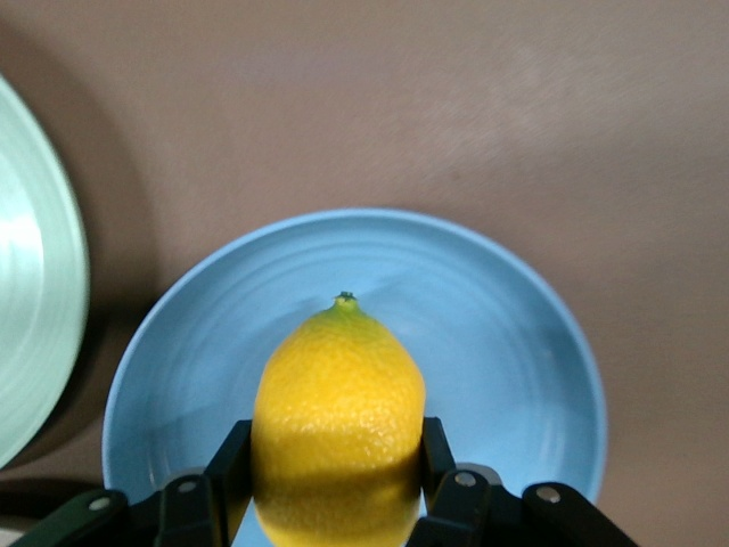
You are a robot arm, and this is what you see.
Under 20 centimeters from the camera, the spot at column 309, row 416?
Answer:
Yes
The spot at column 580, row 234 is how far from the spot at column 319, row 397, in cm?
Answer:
13.5 centimeters
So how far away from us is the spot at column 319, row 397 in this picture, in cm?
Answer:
It's roughly 12.4 centimeters from the lens.
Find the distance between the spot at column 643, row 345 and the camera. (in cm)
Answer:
Its depth is about 20.0 centimeters.
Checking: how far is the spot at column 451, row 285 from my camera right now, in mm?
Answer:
The camera is 177 millimeters from the spot at column 451, row 285.
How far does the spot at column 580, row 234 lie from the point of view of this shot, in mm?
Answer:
I'd say 190 millimeters.
